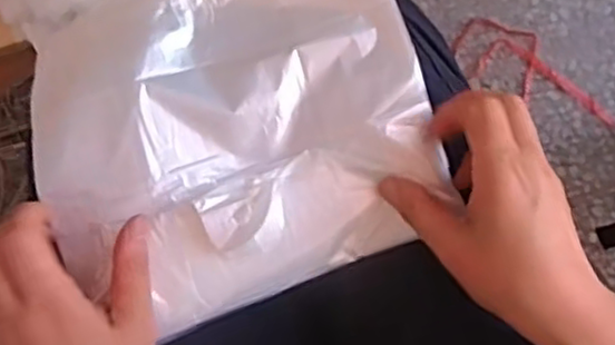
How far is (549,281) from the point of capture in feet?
1.242

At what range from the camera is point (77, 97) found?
445 mm

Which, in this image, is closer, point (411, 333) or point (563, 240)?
point (563, 240)

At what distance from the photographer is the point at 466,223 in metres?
0.403

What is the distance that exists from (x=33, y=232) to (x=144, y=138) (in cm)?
8.1

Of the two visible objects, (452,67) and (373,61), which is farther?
(452,67)

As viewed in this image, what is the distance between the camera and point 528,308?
38.0 centimetres

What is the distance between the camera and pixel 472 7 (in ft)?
3.044

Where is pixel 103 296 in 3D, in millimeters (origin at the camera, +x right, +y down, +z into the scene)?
(-113, 69, 429)

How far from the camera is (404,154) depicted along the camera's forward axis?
0.442 m

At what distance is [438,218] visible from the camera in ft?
1.330

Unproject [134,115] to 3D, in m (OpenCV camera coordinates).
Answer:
(-0.099, -0.033, 0.438)

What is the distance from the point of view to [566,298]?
378 millimetres

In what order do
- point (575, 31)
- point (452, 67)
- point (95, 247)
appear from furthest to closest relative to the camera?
point (575, 31), point (452, 67), point (95, 247)

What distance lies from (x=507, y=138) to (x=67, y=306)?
0.243 meters

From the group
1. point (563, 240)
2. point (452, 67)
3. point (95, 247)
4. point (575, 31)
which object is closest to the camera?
point (563, 240)

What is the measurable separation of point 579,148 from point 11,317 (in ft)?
2.300

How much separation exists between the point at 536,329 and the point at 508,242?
1.79 inches

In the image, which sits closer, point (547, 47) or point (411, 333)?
point (411, 333)

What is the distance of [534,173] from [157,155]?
0.683 ft

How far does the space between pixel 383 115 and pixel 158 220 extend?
0.142 m

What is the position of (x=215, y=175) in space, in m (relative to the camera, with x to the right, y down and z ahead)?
(-0.054, 0.002, 0.447)

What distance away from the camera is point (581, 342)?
37.4 cm
